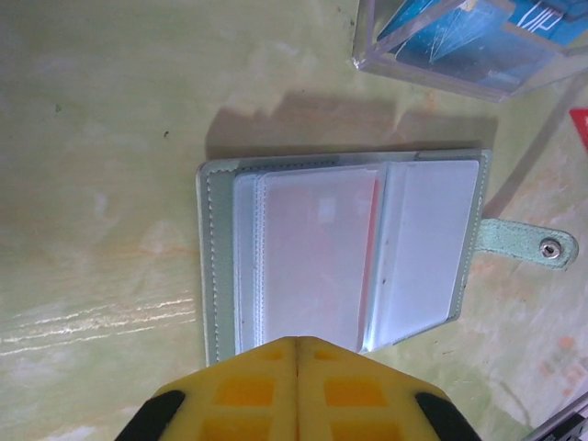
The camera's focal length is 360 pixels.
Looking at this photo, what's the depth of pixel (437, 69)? 14.9 centimetres
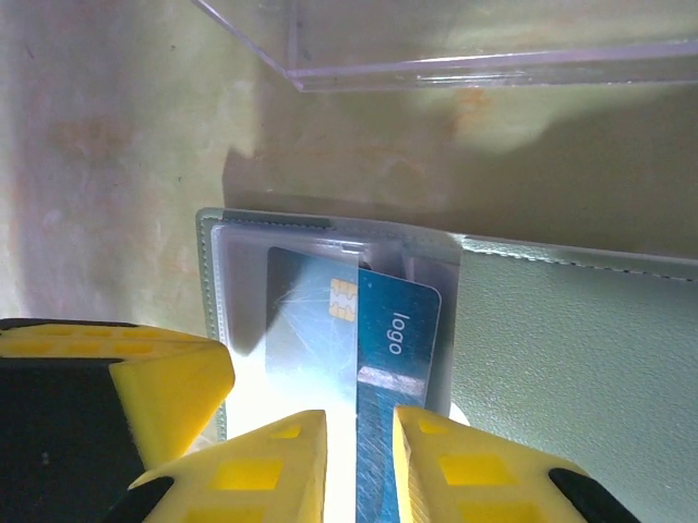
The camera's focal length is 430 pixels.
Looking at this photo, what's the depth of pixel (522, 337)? 9.5 centimetres
